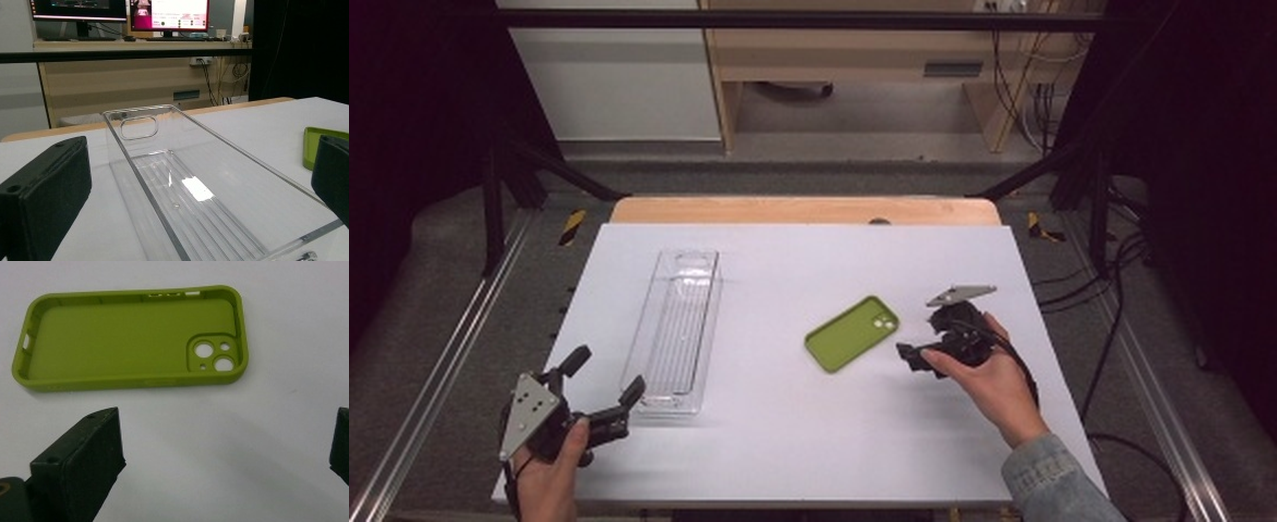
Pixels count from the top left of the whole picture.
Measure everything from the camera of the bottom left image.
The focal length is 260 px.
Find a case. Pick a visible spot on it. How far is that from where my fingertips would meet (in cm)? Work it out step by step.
Where the fingertips would meet: pixel (223, 418), depth ≈ 11.2 cm
Case: pixel (131, 341), depth ≈ 18.5 cm
Ahead = object depth - fingertip depth = 18.5 - 11.2 = 7.3 cm
Right of the fingertips ≈ -6.0 cm
Down from the fingertips ≈ -5.1 cm
Straight-line distance = √(ahead² + right² + down²) = √(7.3² + (-6.0)² + (-5.1)²) = 10.7 cm
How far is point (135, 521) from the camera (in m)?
0.142
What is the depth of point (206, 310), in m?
0.193
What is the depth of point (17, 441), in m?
0.161
